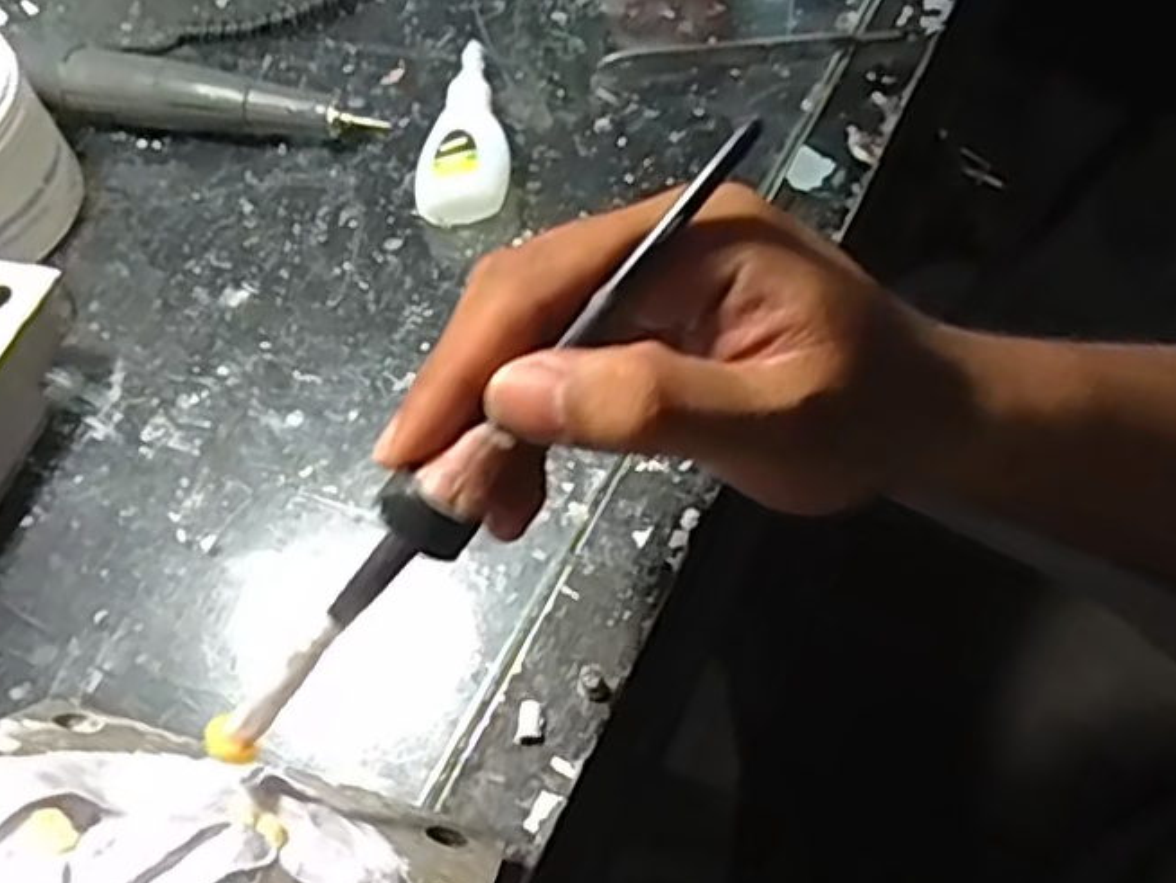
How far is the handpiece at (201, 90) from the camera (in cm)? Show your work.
Endpoints: (26, 78), (389, 124)
Real size ≈ 14.8 cm
Size in pixels = √((389 − 26)² + (124 − 78)²) = 366 px
Focal length ≈ 1030 px
Depth = focal length × real size / size in pixels = 1030 × 14.8 / 366 = 41.7 cm
